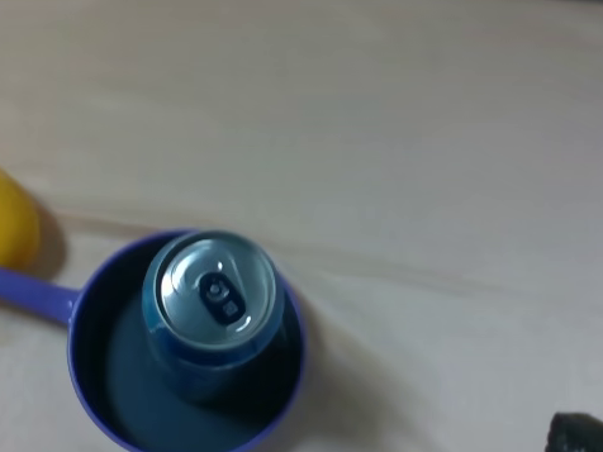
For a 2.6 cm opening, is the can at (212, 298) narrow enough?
No.
